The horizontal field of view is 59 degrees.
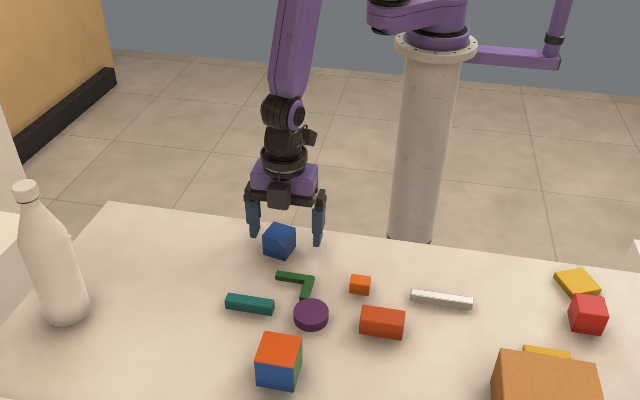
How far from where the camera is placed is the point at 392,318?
0.761m

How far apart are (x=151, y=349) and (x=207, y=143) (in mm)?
2047

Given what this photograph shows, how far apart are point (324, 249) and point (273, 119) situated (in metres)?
0.254

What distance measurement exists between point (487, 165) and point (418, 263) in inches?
71.71

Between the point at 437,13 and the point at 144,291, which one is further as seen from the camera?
the point at 437,13

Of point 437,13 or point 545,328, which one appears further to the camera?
point 437,13

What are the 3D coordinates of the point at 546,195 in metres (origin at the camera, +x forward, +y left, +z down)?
(2.402, -0.968, -0.019)

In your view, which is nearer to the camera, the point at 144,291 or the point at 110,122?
the point at 144,291

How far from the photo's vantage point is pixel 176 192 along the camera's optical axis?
2384 millimetres

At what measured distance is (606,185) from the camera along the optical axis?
246.9cm

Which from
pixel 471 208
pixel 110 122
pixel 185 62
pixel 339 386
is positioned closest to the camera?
pixel 339 386

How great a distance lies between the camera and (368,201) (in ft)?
7.710

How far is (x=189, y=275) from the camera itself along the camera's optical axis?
0.866m

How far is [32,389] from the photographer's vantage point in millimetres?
699

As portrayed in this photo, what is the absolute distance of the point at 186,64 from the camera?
349.0cm

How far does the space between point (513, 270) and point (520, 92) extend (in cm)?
259.4

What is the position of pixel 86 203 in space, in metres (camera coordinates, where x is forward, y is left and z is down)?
(2.313, 0.961, 0.014)

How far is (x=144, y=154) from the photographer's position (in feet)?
8.622

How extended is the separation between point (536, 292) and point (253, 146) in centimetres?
200.2

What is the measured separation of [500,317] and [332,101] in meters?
2.412

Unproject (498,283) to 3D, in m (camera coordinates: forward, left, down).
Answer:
(0.860, -0.273, 0.128)

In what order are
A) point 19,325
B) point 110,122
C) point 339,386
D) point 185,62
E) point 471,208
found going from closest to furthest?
point 339,386 < point 19,325 < point 471,208 < point 110,122 < point 185,62

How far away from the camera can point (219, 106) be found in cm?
303.5
